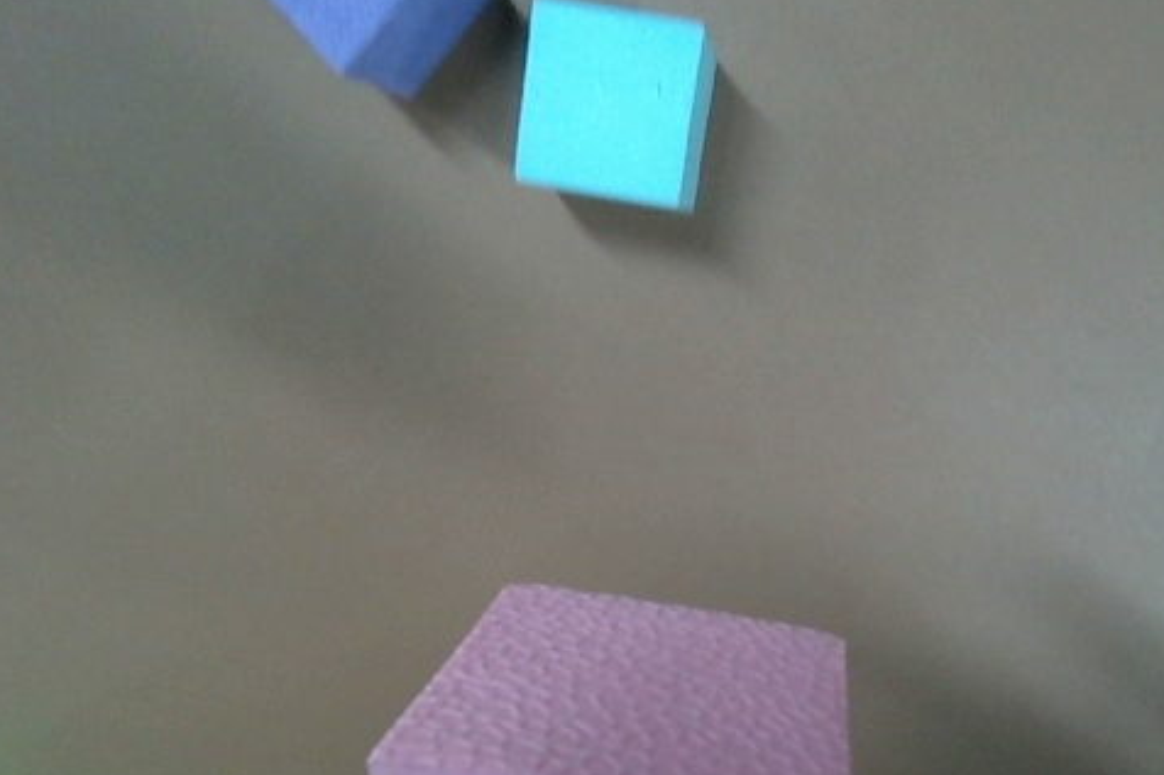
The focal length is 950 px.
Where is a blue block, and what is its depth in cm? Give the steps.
Location: (619, 79)
Endpoints: (599, 196), (629, 10)
Span in the image = √((629 - 599)² + (196 - 10)²) = 188 px
Actual span ≈ 6.1 cm
Depth = focal length × actual span / span in the image = 950 × 6.1 / 188 = 30.8 cm
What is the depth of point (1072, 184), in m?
0.373
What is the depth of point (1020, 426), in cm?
40.1
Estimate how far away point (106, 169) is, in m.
0.405
